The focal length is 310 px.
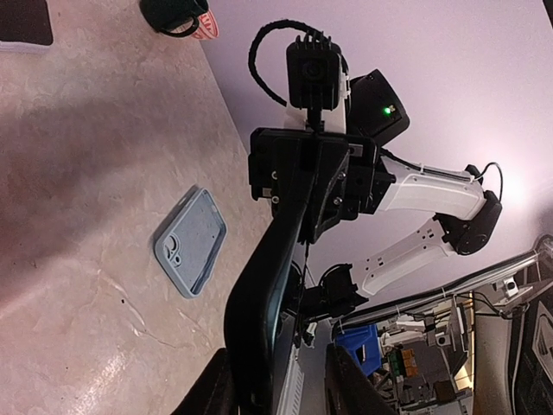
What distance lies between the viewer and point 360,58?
603mm

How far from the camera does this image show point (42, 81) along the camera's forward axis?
0.192 metres

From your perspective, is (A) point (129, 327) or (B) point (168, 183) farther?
(B) point (168, 183)

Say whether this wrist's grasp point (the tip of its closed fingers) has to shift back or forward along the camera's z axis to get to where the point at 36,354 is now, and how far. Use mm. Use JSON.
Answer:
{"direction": "forward", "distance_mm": 38}

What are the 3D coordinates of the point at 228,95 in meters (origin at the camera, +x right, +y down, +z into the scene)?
(-0.111, -0.255, 0.656)

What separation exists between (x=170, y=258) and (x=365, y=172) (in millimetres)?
209

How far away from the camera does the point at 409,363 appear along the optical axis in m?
3.332

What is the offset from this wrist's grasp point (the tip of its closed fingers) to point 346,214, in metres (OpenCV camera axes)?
(0.055, -0.045, 0.153)

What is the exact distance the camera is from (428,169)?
386 mm

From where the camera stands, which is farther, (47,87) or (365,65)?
(365,65)

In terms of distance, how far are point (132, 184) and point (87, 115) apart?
84 millimetres

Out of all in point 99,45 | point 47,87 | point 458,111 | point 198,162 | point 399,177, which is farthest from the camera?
point 458,111

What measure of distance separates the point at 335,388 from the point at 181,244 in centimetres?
28.2

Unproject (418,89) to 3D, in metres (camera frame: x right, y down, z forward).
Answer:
(0.319, -0.268, 0.605)

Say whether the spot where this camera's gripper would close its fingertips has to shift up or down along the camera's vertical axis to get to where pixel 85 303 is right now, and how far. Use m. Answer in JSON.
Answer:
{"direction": "down", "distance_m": 0.019}

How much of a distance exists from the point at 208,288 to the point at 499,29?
0.821 meters

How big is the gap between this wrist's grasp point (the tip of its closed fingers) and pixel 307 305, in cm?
51.8

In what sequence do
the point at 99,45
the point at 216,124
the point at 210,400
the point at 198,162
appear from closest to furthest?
the point at 210,400 < the point at 99,45 < the point at 198,162 < the point at 216,124

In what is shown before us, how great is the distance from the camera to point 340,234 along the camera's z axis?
0.776 meters

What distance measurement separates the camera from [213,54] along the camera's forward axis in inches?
24.90

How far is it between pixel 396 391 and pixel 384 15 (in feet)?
13.017

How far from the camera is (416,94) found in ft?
2.003

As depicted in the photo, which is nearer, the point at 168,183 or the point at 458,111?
the point at 168,183

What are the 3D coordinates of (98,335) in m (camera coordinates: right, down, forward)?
(-0.134, 0.094, 0.187)

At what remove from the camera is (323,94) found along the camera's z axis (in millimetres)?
198

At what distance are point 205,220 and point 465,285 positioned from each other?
2.499 feet

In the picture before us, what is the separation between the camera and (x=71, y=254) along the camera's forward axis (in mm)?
190
